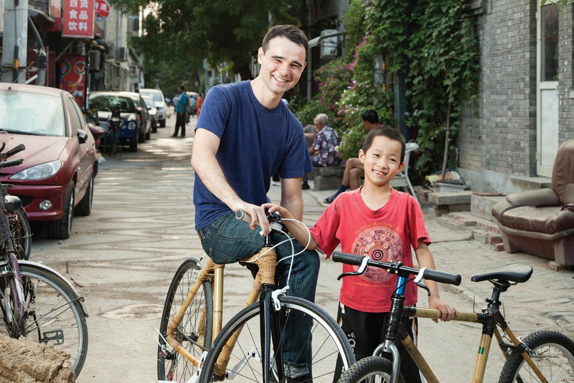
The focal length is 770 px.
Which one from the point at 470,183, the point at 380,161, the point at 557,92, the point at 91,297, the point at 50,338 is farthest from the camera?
the point at 470,183

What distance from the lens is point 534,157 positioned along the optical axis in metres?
10.5

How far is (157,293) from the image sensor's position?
22.0 feet

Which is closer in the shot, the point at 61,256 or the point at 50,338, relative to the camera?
the point at 50,338

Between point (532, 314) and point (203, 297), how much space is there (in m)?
3.53

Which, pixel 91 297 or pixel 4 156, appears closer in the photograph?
pixel 4 156

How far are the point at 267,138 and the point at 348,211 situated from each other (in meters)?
0.50

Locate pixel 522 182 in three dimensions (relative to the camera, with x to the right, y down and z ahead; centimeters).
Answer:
(308, -12, 1012)

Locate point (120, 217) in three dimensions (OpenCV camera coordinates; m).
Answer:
(-2.32, 0.36, 10.80)

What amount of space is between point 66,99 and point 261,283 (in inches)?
291

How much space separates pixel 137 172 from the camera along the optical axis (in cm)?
1736

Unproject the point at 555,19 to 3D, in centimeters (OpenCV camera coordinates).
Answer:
(343, -219, 988)

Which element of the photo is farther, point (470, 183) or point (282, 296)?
point (470, 183)

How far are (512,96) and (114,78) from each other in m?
45.6

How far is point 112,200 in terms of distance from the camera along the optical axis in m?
12.6

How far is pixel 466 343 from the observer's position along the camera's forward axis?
5.62m

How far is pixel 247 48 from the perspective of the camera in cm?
2422

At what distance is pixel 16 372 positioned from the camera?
3.48 m

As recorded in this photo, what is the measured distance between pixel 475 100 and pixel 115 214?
573 cm

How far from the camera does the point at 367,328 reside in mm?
3529

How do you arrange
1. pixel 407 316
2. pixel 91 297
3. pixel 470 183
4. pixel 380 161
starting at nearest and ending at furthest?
pixel 407 316 < pixel 380 161 < pixel 91 297 < pixel 470 183

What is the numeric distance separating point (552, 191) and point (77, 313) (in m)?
5.94

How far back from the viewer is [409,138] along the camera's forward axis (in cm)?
1334
